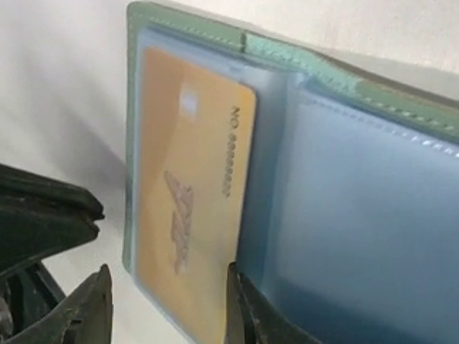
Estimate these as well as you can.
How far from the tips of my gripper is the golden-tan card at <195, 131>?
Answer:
4.2 cm away.
